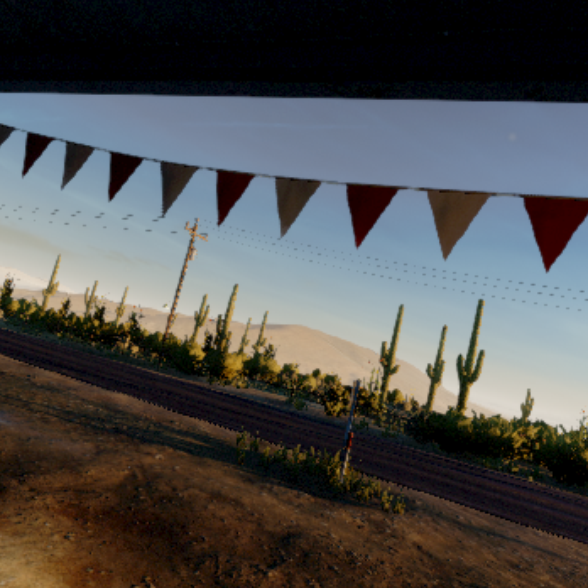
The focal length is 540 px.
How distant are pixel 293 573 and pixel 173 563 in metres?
1.21

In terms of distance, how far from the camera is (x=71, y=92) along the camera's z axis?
15.5 feet

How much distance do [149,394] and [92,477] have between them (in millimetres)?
8365

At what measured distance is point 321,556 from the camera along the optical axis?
5972mm

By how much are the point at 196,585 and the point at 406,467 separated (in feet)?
32.0

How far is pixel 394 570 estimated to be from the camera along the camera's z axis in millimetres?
6156

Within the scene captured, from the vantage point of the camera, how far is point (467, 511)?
406 inches

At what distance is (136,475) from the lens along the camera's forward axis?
7.05m

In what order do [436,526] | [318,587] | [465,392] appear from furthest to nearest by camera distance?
1. [465,392]
2. [436,526]
3. [318,587]

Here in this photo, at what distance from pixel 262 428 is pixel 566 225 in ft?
38.2

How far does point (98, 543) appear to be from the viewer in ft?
15.7

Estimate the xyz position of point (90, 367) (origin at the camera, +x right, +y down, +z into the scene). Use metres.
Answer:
(-7.06, 2.50, 17.98)

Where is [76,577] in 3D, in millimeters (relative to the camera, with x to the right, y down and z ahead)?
(-1701, 2182, 4118)

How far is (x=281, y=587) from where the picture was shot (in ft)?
16.4

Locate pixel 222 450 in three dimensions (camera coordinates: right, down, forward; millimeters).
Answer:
(-1404, 2894, 10126)

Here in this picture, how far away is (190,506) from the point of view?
642 centimetres

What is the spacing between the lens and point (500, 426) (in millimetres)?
21809

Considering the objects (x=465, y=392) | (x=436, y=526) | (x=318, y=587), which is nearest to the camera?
(x=318, y=587)

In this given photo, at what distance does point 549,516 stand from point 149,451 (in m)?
8.32

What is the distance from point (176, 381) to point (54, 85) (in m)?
18.2

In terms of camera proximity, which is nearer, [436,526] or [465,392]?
[436,526]

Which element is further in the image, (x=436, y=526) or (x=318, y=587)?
(x=436, y=526)
